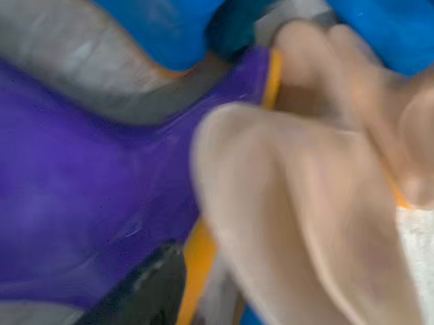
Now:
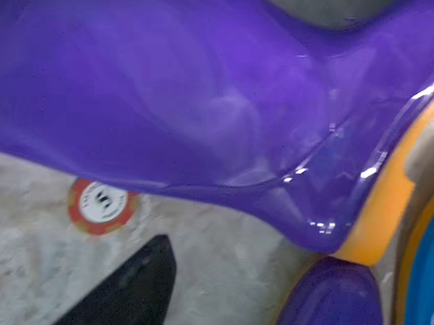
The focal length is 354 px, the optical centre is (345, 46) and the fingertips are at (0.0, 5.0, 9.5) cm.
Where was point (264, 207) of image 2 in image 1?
[77, 292]
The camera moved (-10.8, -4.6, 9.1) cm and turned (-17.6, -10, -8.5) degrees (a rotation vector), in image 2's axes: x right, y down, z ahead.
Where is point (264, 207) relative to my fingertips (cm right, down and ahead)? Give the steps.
Match in image 1: (77, 292)
Lens distortion: small
Corrected for the turn = (77, 292) rotated by (17.6, 10, 8.5) degrees = (170, 113)
Shift in x = 170 - 264 = -94 px
Pixels from centre = 170 - 345 = -175 px
Depth = (focal length * move right - pixels from centre * move ahead) / shift = (354 * (-10.8) - (-175) * 9.1) / (-94) = (-3823.2 - (-1592.5)) / (-94) = -2230.7 / (-94) = 23.7 cm
Right of the camera: about -5.4 cm
Down from the camera: about 10.1 cm
From the fingertips = (right, down, depth) - fingertips = (-5.4, 10.1, 23.7) - (0.0, 5.0, 9.5) = (-5.4, 5.1, 14.2) cm
Is that point where the fingertips would close? no
